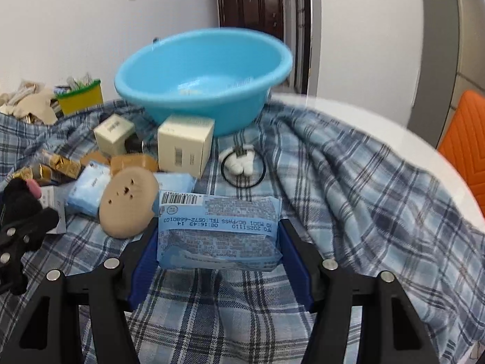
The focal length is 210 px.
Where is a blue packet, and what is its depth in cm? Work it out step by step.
Pixel: (203, 231)
Edges: (218, 269), (222, 196)
Span in the image = √((222 - 218)² + (269 - 196)²) = 73 px
Physical span ≈ 3.8 cm
Distance = focal length · physical span / span in the image = 210 · 3.8 / 73 = 10.9 cm
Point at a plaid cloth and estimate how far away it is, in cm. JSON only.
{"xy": [370, 210], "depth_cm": 19.3}
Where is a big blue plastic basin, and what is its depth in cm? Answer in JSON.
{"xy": [218, 74], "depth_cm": 46.3}
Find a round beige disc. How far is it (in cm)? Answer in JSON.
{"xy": [126, 212], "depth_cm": 19.6}
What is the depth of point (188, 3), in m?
1.916
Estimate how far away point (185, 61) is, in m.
0.442
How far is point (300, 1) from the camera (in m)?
1.876
